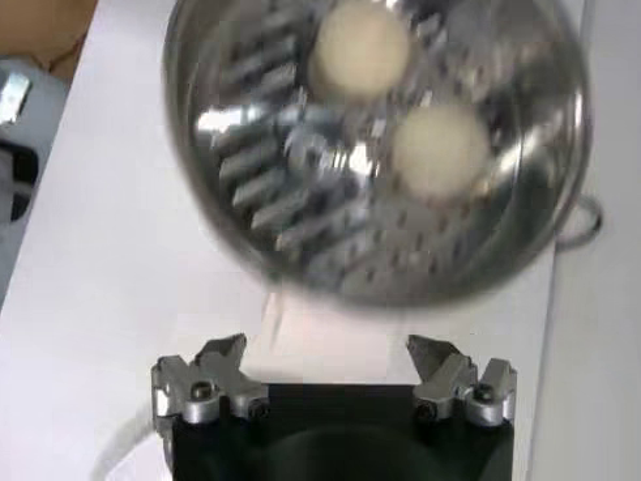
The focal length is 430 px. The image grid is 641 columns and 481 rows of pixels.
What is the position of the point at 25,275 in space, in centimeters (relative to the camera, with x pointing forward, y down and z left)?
(42.6, 3.6, 30.3)

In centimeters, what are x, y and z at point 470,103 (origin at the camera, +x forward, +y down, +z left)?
(36.8, -11.6, -12.8)

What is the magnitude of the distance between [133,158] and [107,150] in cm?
2.9

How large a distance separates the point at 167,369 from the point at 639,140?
25.98 inches

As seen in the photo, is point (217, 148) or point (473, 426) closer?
point (473, 426)

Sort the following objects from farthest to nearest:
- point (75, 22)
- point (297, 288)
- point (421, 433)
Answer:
point (75, 22) > point (297, 288) > point (421, 433)

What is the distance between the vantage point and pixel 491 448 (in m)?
0.133

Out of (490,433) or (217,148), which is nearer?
(490,433)

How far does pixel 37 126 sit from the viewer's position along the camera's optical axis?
0.944m

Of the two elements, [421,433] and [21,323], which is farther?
[21,323]

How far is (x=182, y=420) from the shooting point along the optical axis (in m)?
0.141

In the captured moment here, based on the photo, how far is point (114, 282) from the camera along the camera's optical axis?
1.446ft

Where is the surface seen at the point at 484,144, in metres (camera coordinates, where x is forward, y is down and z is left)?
(0.327, -0.073, -0.124)

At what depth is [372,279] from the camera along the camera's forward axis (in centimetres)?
34.4

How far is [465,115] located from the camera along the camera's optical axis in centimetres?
32.3

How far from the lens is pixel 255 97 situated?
0.342 meters

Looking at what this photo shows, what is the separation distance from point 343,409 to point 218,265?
336mm

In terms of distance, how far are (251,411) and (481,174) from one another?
0.870ft

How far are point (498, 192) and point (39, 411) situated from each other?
0.473 metres

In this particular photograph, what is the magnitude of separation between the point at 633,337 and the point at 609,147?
0.244 meters

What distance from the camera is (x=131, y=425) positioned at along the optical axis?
426 mm

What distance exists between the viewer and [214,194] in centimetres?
32.8

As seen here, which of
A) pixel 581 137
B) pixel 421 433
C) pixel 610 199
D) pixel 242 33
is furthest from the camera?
pixel 610 199
